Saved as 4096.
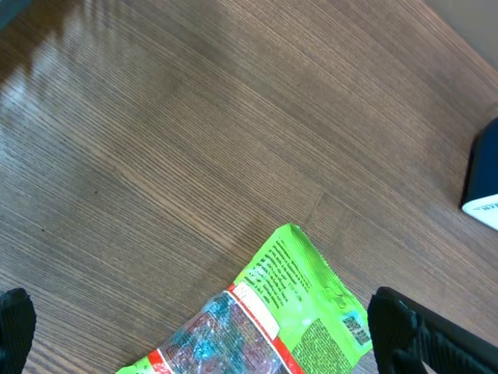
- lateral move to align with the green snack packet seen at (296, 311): right: 7 cm
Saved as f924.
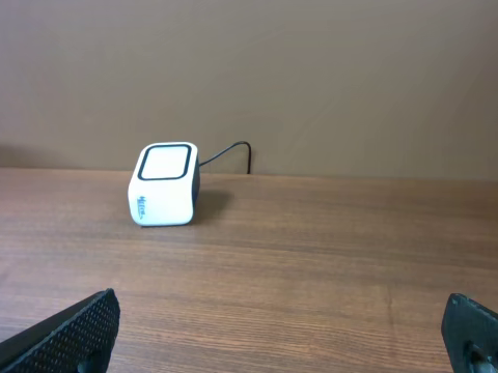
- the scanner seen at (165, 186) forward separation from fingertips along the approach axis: 35 cm
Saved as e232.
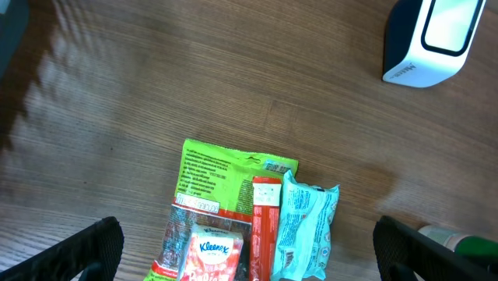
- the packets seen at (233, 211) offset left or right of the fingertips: left: 2 cm
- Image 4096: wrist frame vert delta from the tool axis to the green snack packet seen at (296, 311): down: 13 cm
